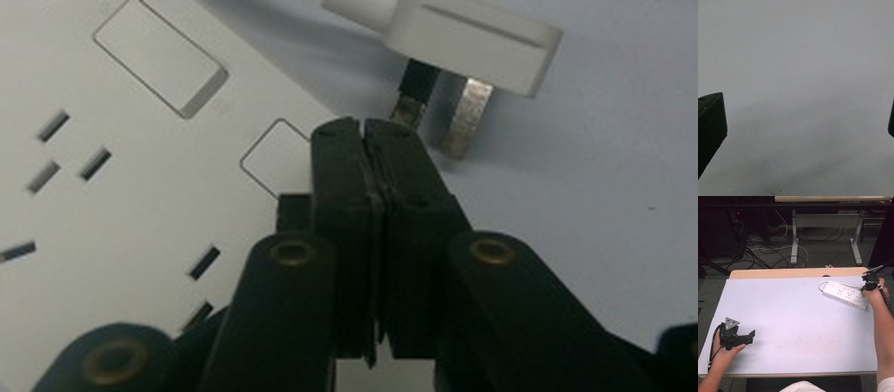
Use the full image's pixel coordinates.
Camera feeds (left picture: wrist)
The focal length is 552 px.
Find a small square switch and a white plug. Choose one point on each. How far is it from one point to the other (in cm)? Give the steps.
Small square switch: at (277, 158), depth ≈ 11.7 cm
White plug: at (476, 36), depth ≈ 11.4 cm
Offset across the image ≈ 4.9 cm
Depth offset = 11.7 − 11.4 = 0.3 cm
Straight-line distance = √(offset across the image² + depth offset²) = √(4.9² + 0.3²) = 4.9 cm
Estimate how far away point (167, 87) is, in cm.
11.9
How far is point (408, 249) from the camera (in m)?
0.075
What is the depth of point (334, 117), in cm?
11.7
